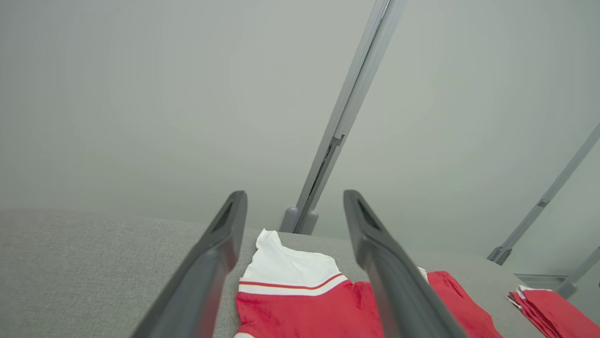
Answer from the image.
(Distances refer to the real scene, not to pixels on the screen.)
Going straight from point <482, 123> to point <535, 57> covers 22.8 centimetres.
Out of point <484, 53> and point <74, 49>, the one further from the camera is point <484, 53>.
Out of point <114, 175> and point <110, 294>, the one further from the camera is point <114, 175>.
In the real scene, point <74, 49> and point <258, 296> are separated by 60.0 centimetres, point to point.
